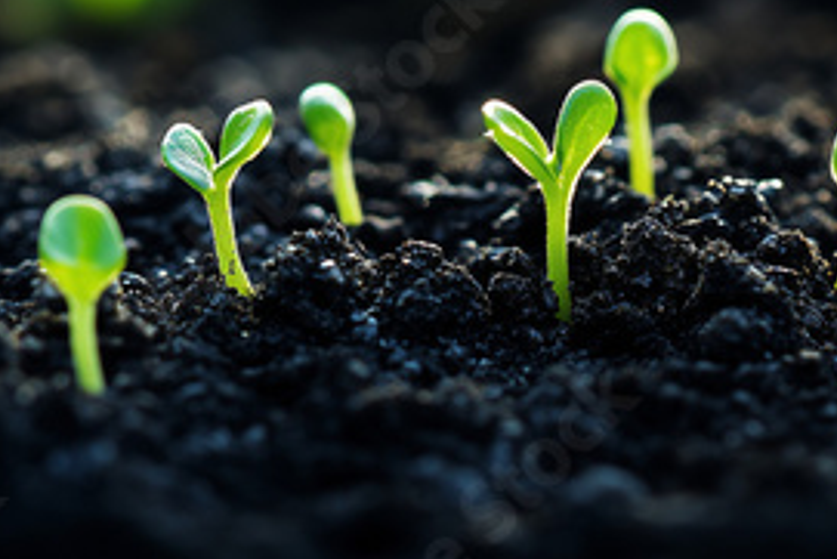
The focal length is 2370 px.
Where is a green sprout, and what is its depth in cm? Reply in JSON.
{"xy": [557, 165], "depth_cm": 25.9}
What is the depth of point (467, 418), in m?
0.240
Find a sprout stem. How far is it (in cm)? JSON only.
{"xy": [560, 248], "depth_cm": 26.5}
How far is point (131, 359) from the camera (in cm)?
25.3
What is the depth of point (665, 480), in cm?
23.4
